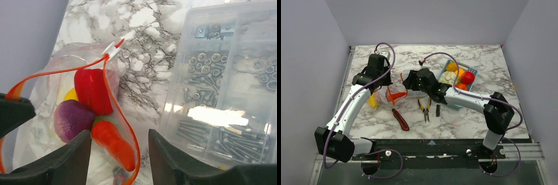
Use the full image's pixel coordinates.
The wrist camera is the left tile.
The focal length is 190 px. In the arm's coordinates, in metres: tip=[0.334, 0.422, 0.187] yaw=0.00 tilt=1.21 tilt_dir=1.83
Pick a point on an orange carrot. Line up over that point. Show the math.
Orange carrot: at (116, 142)
Going straight down, the gripper lands at: (183, 145)
Error right in the image ~ -0.052 m
Error up in the image ~ 0.001 m
Image right, in the arm's axes = (cos(yaw), sin(yaw)) = (cos(0.00), sin(0.00)) = (1.000, 0.000)
Image up, in the arm's axes = (-sin(yaw), cos(yaw)) = (0.000, 1.000)
Move = error right * image right + error up * image up = -0.052 * (1.000, 0.000) + 0.001 * (0.000, 1.000) = (-0.052, 0.001) m
Target = tip + move = (0.334, 0.422) + (-0.052, 0.001) = (0.282, 0.423) m
Length of the move = sqrt((-0.052)**2 + 0.001**2) = 0.052 m
Lined up before moving (within 0.02 m)? 0.052 >= 0.02, so no
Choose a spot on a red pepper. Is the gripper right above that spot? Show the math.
Red pepper: at (92, 89)
Going straight down, the gripper lands at: (183, 145)
Error right in the image ~ -0.121 m
Error up in the image ~ 0.092 m
Image right, in the arm's axes = (cos(yaw), sin(yaw)) = (cos(0.00), sin(0.00)) = (1.000, 0.000)
Image up, in the arm's axes = (-sin(yaw), cos(yaw)) = (0.000, 1.000)
Move = error right * image right + error up * image up = -0.121 * (1.000, 0.000) + 0.092 * (0.000, 1.000) = (-0.121, 0.092) m
Target = tip + move = (0.334, 0.422) + (-0.121, 0.092) = (0.213, 0.514) m
Length of the move = sqrt((-0.121)**2 + 0.092**2) = 0.152 m
Lined up (within 0.02 m)? 0.152 >= 0.02, so no
